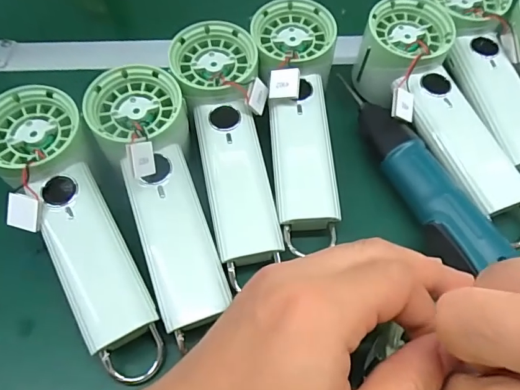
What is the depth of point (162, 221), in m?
0.253
